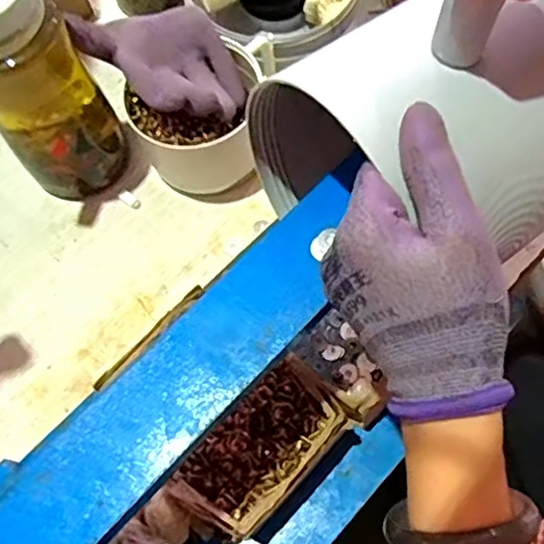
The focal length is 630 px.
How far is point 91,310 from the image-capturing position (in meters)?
0.516

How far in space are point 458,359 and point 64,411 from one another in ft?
1.107

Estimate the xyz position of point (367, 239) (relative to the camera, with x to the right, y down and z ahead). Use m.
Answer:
(0.039, -0.013, 0.251)

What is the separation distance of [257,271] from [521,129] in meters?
0.148

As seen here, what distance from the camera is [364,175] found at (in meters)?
0.269

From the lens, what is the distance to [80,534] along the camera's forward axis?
0.922 feet

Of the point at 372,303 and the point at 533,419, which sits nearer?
the point at 372,303

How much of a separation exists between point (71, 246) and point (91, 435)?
0.271m

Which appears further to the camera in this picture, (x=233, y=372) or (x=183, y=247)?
(x=183, y=247)

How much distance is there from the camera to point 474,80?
0.939 ft

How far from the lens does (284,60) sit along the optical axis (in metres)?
0.549

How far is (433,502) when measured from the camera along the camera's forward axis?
256 millimetres

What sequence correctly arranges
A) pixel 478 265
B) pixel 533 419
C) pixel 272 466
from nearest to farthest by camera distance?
1. pixel 478 265
2. pixel 272 466
3. pixel 533 419

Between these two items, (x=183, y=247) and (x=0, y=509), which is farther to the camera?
(x=183, y=247)

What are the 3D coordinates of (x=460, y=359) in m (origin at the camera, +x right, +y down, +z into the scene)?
(0.077, 0.036, 0.246)

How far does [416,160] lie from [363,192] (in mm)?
26

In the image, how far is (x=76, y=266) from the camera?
53.2 cm

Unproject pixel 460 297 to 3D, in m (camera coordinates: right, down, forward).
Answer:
(0.076, 0.010, 0.243)

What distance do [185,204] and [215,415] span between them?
0.278 m

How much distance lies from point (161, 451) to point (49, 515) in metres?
0.054

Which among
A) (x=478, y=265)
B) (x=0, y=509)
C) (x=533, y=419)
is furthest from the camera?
(x=533, y=419)

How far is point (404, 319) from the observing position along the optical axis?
0.250m

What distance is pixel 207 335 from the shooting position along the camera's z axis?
31.1 cm
